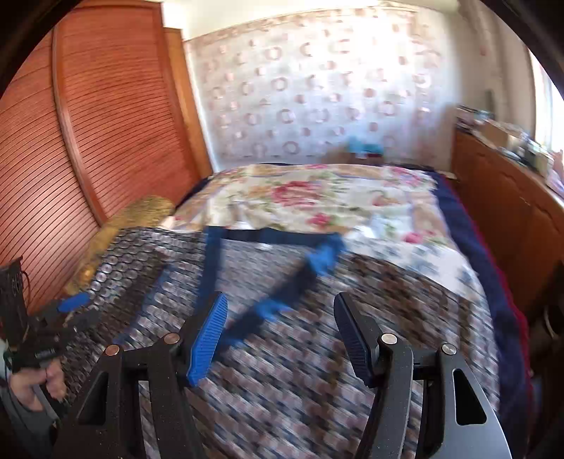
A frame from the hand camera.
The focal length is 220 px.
Which is more close to camera, the spot at pixel (305, 181) or the spot at pixel (426, 166)?
The spot at pixel (305, 181)

Which of these two is further from the camera: the spot at pixel (272, 157), the spot at pixel (287, 265)?
The spot at pixel (272, 157)

How far away does the spot at pixel (188, 106) sit from the point where this was shot in metres?
1.80m

The spot at pixel (457, 205) or the spot at pixel (342, 134): which one is farther away from the camera?
The spot at pixel (342, 134)

Work out how far the spot at pixel (287, 265) is from the spot at pixel (305, 181). (Unit: metres)
0.95m

